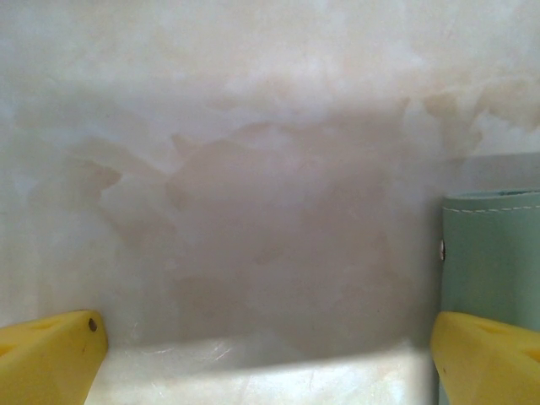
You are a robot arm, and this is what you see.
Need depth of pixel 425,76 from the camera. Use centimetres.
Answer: 9 cm
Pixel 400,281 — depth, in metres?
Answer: 0.10 m
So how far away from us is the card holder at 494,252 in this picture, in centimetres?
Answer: 8 cm
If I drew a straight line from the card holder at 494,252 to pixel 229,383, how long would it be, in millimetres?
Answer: 83 mm
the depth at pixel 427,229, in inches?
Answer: 4 in
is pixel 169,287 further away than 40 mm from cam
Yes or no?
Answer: Yes
